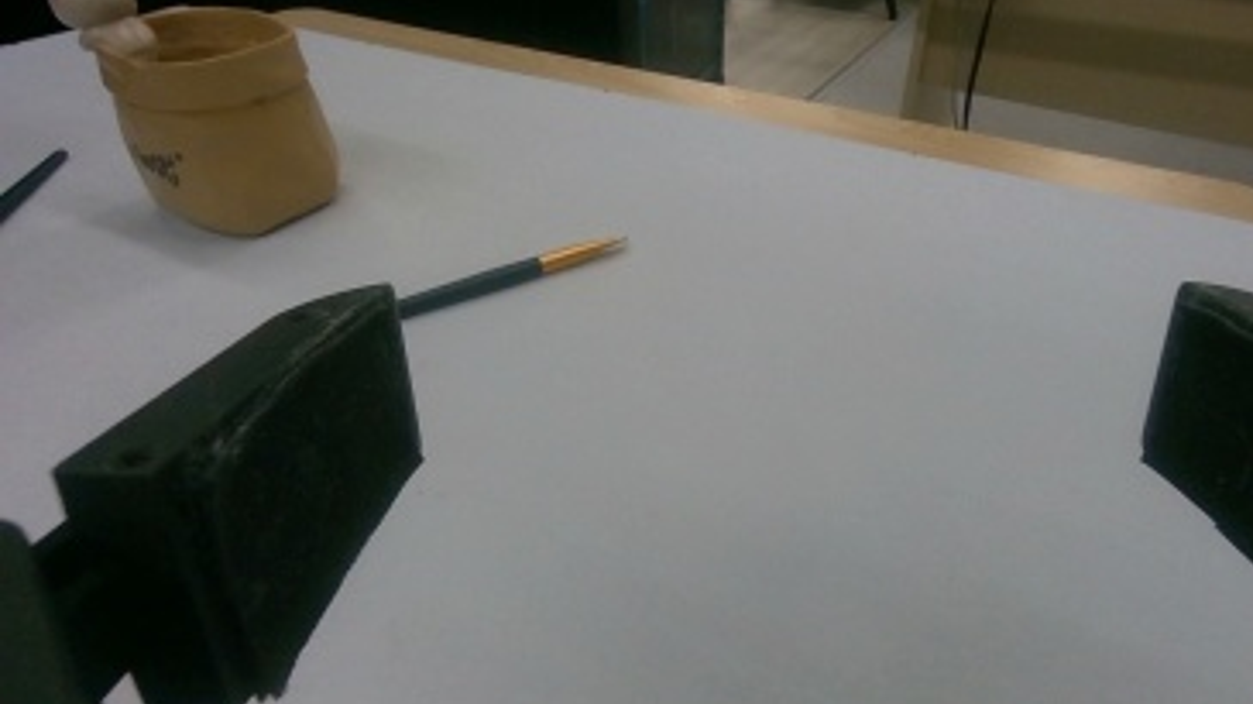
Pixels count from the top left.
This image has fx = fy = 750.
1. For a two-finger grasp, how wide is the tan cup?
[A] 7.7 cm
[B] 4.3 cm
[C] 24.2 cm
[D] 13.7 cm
[A]
